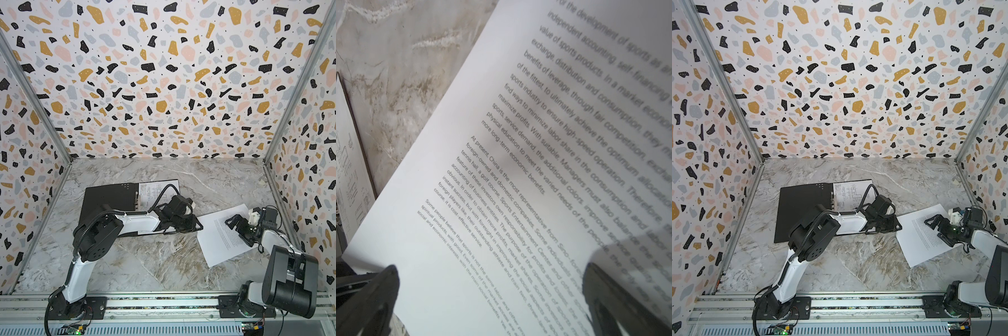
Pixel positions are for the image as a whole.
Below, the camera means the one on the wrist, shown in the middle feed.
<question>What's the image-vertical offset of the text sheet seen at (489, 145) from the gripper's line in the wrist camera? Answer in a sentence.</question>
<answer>To bring the jaws onto the text sheet seen at (489, 145) vertically in the wrist view, the gripper should travel 4.2 cm up.</answer>
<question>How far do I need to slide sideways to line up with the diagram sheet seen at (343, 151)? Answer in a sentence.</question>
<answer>Centering the tool tip on the diagram sheet seen at (343, 151) calls for a sideways translation of 26.9 cm left.</answer>
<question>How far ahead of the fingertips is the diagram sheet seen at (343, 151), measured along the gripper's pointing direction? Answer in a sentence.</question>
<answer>Projected onto the approach axis, the distance from the fingertips to the diagram sheet seen at (343, 151) comes to 26.0 cm.</answer>
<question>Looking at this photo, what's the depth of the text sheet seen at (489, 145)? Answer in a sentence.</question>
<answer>The text sheet seen at (489, 145) appears at a camera distance of 12.7 cm.</answer>
